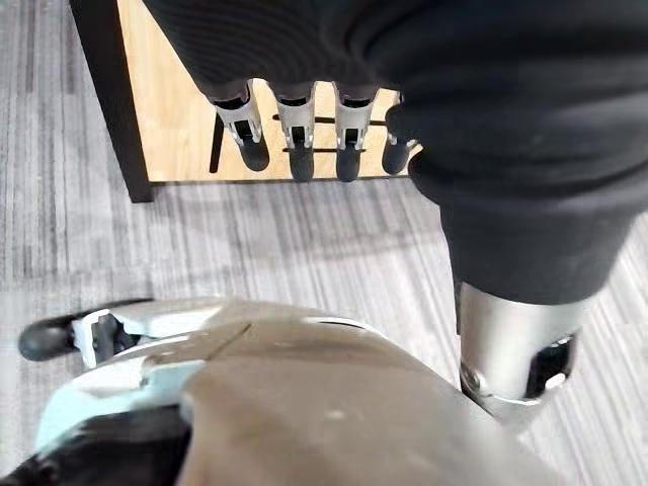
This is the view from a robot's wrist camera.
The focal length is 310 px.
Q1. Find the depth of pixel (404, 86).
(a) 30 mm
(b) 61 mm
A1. (b) 61 mm

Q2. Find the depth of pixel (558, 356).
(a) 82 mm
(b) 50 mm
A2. (a) 82 mm

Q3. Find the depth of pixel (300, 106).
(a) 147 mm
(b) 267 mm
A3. (a) 147 mm

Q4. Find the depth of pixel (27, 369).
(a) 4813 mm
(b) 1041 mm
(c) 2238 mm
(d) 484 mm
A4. (d) 484 mm

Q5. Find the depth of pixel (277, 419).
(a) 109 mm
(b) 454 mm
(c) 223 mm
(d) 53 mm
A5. (a) 109 mm

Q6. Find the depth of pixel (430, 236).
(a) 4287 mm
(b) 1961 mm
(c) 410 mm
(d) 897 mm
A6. (d) 897 mm

